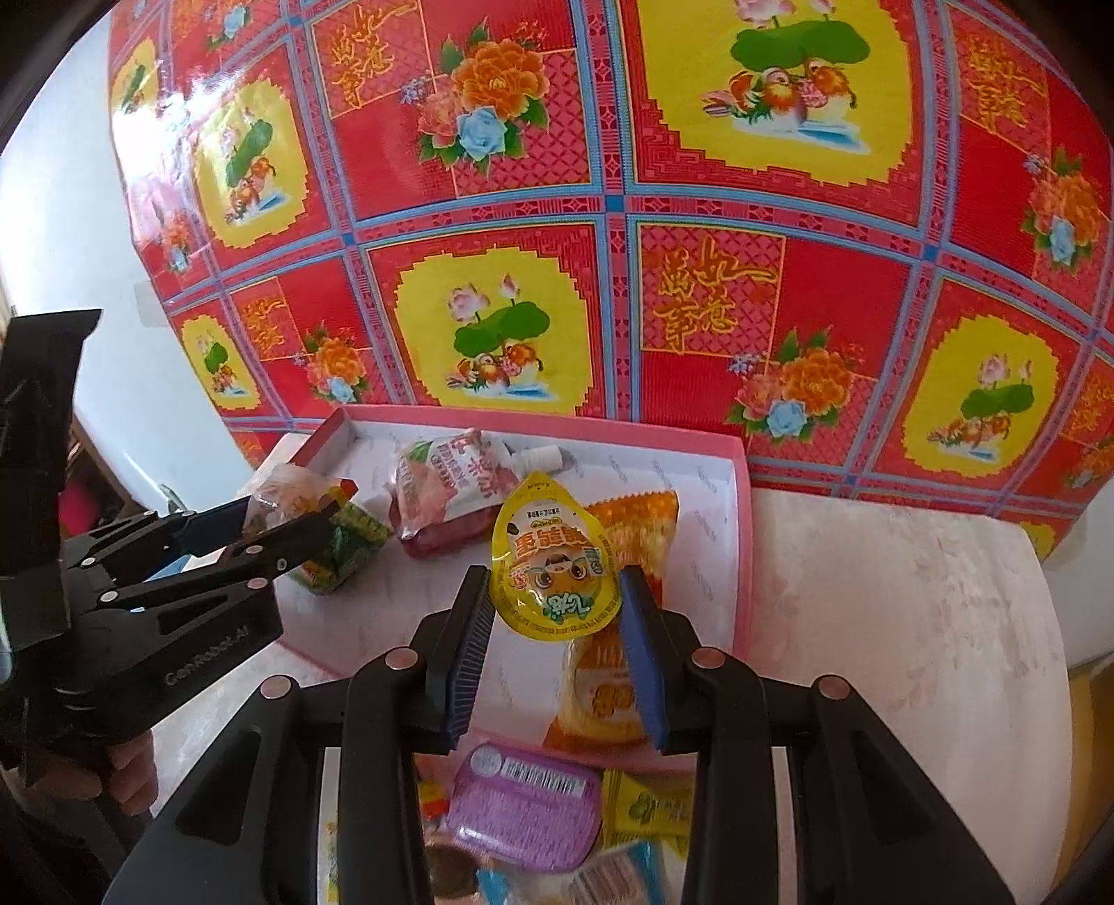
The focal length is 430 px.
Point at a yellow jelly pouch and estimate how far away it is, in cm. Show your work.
Pixel: (553, 568)
Edge pixels: (491, 555), (613, 555)
Size in the image = 613 - 491 = 122 px
Actual size: about 3.3 cm
Distance = focal length * actual size / size in the image = 430 * 3.3 / 122 = 11.6 cm
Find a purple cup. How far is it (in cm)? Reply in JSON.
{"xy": [523, 804], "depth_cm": 11.8}
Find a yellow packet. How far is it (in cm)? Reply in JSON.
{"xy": [647, 807], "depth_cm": 11.2}
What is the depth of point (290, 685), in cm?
6.0
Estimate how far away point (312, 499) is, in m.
0.17
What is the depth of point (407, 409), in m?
0.28
